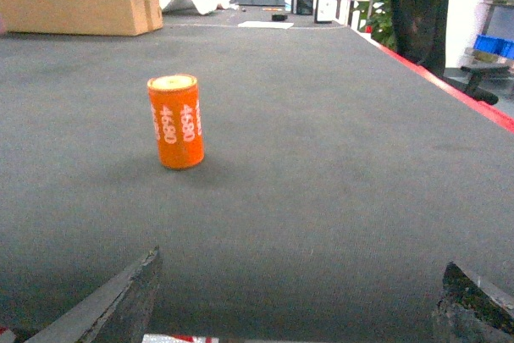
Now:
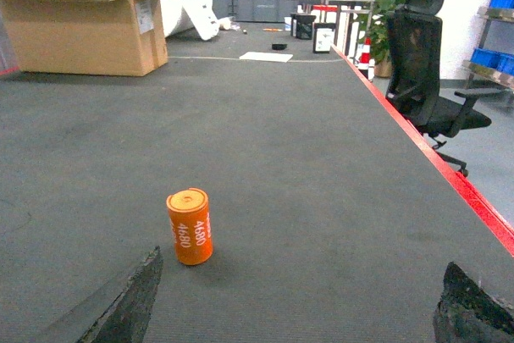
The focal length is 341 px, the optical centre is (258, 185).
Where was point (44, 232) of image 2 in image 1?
[7, 142]
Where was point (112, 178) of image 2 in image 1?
[93, 103]
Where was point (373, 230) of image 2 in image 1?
[391, 143]
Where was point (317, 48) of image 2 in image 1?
[319, 18]
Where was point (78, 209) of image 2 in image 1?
[50, 126]
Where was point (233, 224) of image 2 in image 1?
[228, 136]
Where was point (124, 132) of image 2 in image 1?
[111, 72]
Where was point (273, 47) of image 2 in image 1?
[274, 18]
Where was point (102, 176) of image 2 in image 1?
[83, 102]
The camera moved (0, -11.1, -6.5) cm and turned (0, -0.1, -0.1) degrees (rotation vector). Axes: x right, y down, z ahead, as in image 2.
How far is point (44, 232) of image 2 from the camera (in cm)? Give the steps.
Match in image 1: (7, 142)
Lens distortion: small
Without the rotation = (7, 142) rotated by (0, 0.1, 0.1) degrees = (8, 142)
Parallax in y = 142 - 232 = -90 px
Pixels from centre = 142 - 185 = -43 px
Depth = (focal length × move down - pixels from centre × move ahead) / parallax = (341 × (-11.1) - (-43) × (-6.5)) / (-90) = (-3785.1 - 279.5) / (-90) = -4064.6 / (-90) = 45.2 cm
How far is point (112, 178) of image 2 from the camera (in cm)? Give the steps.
Match in image 1: (93, 103)
Lens distortion: small
Without the rotation = (93, 103) rotated by (0, 0.1, 0.1) degrees = (94, 103)
Parallax in y = 103 - 178 = -75 px
Pixels from centre = 103 - 185 = -82 px
Depth = (focal length × move down - pixels from centre × move ahead) / parallax = (341 × (-11.1) - (-82) × (-6.5)) / (-75) = (-3785.1 - 533) / (-75) = -4318.1 / (-75) = 57.6 cm
